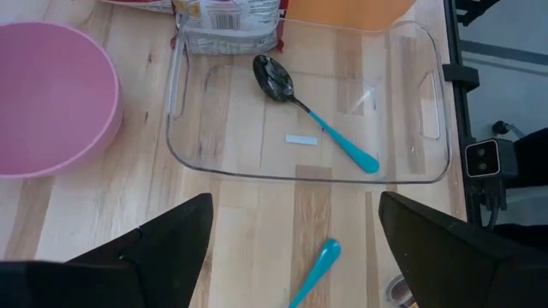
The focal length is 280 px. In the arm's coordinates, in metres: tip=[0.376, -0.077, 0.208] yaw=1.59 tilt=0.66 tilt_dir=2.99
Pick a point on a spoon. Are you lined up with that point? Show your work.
Spoon: pixel (272, 77)
Spot straight below the gripper: (261, 229)
Error right in the picture ≈ 0.009 m
Error up in the picture ≈ 0.176 m
Picture right, in the arm's axes = (cos(yaw), sin(yaw)) = (cos(1.59), sin(1.59)) = (-0.019, 1.000)
Picture up, in the arm's axes = (-sin(yaw), cos(yaw)) = (-1.000, -0.019)
Move = error right × picture right + error up × picture up = 0.009 × (-0.019, 1.000) + 0.176 × (-1.000, -0.019) = (-0.176, 0.006) m
Target = tip + move = (0.376, -0.077) + (-0.176, 0.006) = (0.200, -0.071) m
Distance to move = √((-0.176)² + 0.006²) = 0.176 m
Lined up (within 0.02 m)? 0.176 ≥ 0.02, so no
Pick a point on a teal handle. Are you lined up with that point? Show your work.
Teal handle: pixel (362, 158)
Spot straight below the gripper: (261, 229)
Error right in the picture ≈ 0.128 m
Error up in the picture ≈ 0.088 m
Picture right, in the arm's axes = (cos(yaw), sin(yaw)) = (cos(1.59), sin(1.59)) = (-0.019, 1.000)
Picture up, in the arm's axes = (-sin(yaw), cos(yaw)) = (-1.000, -0.019)
Move = error right × picture right + error up × picture up = 0.128 × (-0.019, 1.000) + 0.088 × (-1.000, -0.019) = (-0.090, 0.126) m
Target = tip + move = (0.376, -0.077) + (-0.090, 0.126) = (0.286, 0.049) m
Distance to move = √((-0.090)² + 0.126²) = 0.155 m
Lined up (within 0.02 m)? 0.155 ≥ 0.02, so no
